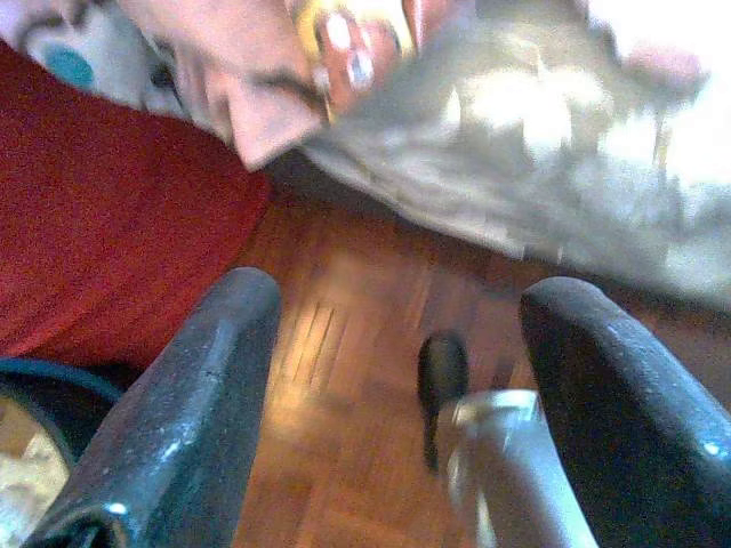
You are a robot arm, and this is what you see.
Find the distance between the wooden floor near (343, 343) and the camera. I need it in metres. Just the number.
0.674
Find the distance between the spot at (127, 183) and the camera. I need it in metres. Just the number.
0.435
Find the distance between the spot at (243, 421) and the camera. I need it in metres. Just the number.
0.073
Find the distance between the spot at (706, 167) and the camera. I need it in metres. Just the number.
0.276
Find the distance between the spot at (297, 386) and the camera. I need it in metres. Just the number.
0.678
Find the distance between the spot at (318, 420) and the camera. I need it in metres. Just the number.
0.668
